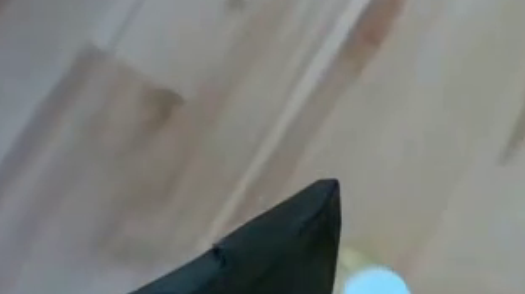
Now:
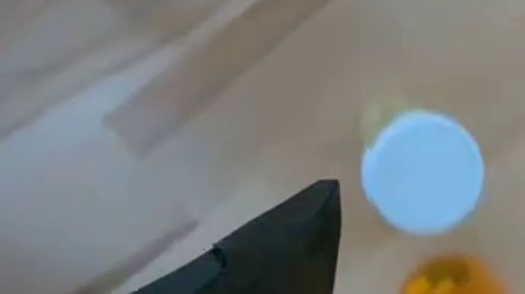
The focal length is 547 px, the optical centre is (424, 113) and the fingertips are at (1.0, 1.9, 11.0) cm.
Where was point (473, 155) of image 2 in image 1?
[400, 284]
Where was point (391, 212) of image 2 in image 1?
out of view
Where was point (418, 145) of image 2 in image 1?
[366, 292]
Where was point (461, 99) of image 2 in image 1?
[383, 234]
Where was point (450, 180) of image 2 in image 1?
out of view
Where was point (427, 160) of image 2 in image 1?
out of view
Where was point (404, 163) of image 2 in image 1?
out of view
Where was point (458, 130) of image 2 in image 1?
[387, 273]
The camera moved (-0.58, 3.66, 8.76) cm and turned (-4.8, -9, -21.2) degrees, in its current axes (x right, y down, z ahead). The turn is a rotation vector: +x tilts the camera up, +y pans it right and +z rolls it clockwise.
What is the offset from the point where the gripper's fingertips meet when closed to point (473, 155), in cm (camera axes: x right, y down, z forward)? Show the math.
In image 1: (400, 284)
Lens distortion: small
Corrected for the turn = (400, 284) rotated by (4.8, 9, 21.2) degrees = (433, 231)
Parallax in y = 231 - 155 = 76 px
Pixels from centre = 231 - 113 = 118 px
Depth = (focal length × move down - pixels from centre × move ahead) / parallax = (547 × 3.66 - 118 × 8.76) / 76 = (2002.02 - 1033.68) / 76 = 968.34 / 76 = 12.7 cm
Right of the camera = (x - centre x) × depth / focal length = (473 - 424) × 12.7 / 547 = 1.1 cm
Down from the camera = (y - centre y) × depth / focal length = (155 - 113) × 12.7 / 547 = 1.0 cm
From the fingertips = (right, down, depth) - fingertips = (1.1, 1.0, 12.7) - (1.0, 1.9, 11.0) = (0.1, -0.9, 1.7) cm
If I closed now, would that point be between the fingertips? no
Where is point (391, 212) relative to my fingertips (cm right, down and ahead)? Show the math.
In image 1: out of view, so can't triangulate
Depth by eye ≈ 13.2 cm
Right of the camera = (x - centre x) × depth / focal length = (391 - 424) × 13.2 / 547 = -0.8 cm
Down from the camera = (y - centre y) × depth / focal length = (212 - 113) × 13.2 / 547 = 2.4 cm
From the fingertips = (right, down, depth) - fingertips = (-0.8, 2.4, 13.2) - (1.0, 1.9, 11.0) = (-1.8, 0.5, 2.2) cm
If I closed now, would that point be between the fingertips? no
